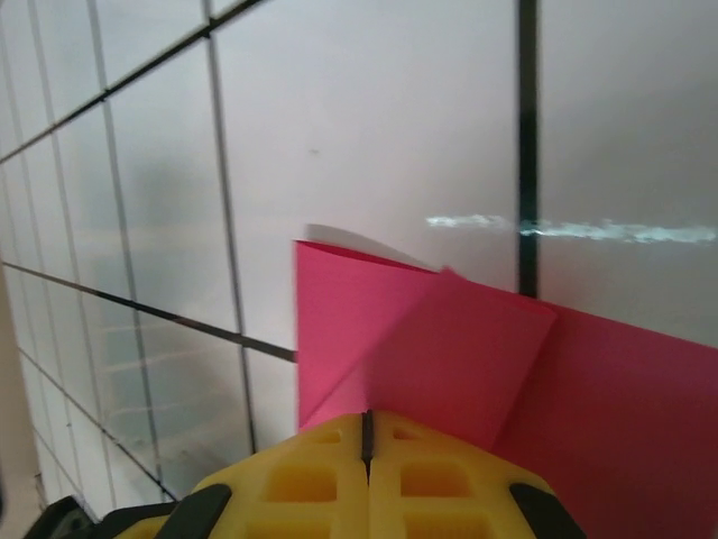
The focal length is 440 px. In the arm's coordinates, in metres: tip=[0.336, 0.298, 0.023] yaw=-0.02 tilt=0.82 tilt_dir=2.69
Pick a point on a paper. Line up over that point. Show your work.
Paper: at (601, 404)
Going straight down, the gripper lands at: (407, 416)
Error right in the image ~ 0.041 m
Error up in the image ~ 0.015 m
Image right, in the arm's axes = (cos(yaw), sin(yaw)) = (cos(-0.02), sin(-0.02)) = (1.000, -0.020)
Image up, in the arm's axes = (-sin(yaw), cos(yaw)) = (0.020, 1.000)
Move = error right * image right + error up * image up = 0.041 * (1.000, -0.020) + 0.015 * (0.020, 1.000) = (0.041, 0.014) m
Target = tip + move = (0.336, 0.298) + (0.041, 0.014) = (0.377, 0.312) m
Length of the move = sqrt(0.041**2 + 0.014**2) = 0.043 m
Already lined up (within 0.02 m)? 0.043 >= 0.02, so no
